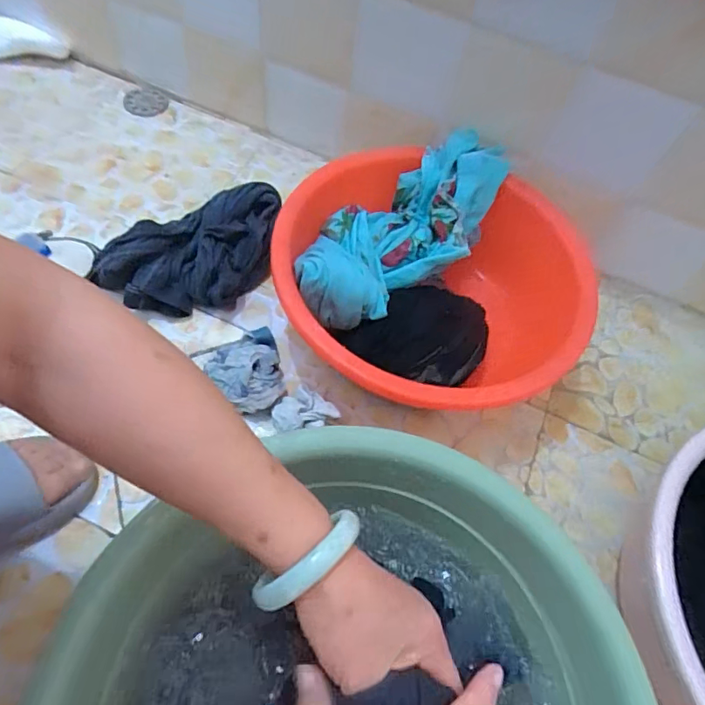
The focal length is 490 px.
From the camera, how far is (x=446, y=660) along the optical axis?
0.29 metres

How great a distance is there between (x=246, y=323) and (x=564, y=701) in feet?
1.77

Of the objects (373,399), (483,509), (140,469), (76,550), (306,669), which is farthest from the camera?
(373,399)

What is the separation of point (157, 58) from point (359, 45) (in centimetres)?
31.6

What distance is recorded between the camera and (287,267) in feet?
1.89

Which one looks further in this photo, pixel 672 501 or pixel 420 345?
pixel 420 345

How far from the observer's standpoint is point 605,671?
0.40 metres

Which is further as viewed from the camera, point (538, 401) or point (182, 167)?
point (182, 167)

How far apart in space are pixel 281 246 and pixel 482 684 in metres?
0.45

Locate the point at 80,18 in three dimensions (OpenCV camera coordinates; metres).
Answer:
(-0.410, -0.504, 0.745)

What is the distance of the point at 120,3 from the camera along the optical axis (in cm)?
70.5

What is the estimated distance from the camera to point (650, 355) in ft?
2.43

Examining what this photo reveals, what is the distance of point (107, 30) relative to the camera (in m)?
0.75

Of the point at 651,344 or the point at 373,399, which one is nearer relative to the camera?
the point at 373,399

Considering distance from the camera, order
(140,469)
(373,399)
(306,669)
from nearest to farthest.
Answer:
1. (140,469)
2. (306,669)
3. (373,399)

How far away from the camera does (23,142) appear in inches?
29.21

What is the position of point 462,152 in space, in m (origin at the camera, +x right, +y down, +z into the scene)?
(0.151, -0.273, 0.673)

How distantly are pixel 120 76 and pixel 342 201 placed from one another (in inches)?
18.26

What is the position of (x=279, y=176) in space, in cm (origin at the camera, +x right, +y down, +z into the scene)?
(-11.9, -28.8, 80.9)

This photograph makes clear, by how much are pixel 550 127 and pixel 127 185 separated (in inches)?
24.75

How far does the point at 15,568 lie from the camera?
50.0 cm

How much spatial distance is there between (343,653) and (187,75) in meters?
0.82

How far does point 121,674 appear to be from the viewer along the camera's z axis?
39.1 centimetres
